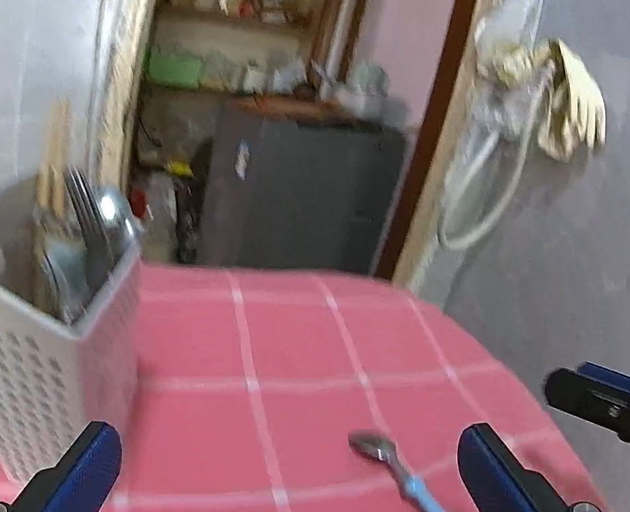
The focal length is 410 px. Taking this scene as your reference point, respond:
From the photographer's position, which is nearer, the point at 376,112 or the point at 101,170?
the point at 101,170

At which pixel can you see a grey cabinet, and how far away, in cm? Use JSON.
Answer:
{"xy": [304, 191], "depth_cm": 121.2}

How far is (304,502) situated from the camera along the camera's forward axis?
233 mm

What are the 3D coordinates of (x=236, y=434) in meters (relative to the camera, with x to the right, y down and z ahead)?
(-0.056, 0.129, 0.274)

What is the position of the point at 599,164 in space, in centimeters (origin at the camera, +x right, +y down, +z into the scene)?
(56.1, -20.0, 66.1)

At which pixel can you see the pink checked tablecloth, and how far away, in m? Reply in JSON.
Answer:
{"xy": [297, 352], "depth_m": 0.368}

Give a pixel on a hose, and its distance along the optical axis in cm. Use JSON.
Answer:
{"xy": [524, 153], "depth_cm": 75.7}

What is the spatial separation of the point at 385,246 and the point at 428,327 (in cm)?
66.6

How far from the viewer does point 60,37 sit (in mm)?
519

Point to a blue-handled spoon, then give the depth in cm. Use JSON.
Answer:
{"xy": [421, 496], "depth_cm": 24.2}

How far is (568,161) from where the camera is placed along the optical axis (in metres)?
0.73

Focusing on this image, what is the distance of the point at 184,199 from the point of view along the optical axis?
1.71 metres

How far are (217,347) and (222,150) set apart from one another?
3.819ft

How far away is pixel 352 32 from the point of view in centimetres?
171.9

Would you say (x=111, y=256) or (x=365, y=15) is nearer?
(x=111, y=256)

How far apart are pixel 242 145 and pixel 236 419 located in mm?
1051

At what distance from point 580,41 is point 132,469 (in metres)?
1.04

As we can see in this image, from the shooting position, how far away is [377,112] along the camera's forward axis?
1.35m

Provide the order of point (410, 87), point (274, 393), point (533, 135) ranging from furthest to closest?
1. point (410, 87)
2. point (533, 135)
3. point (274, 393)

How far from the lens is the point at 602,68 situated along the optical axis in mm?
632

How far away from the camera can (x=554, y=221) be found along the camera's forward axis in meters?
0.76

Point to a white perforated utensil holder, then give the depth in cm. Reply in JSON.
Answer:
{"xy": [43, 338], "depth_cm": 13.1}
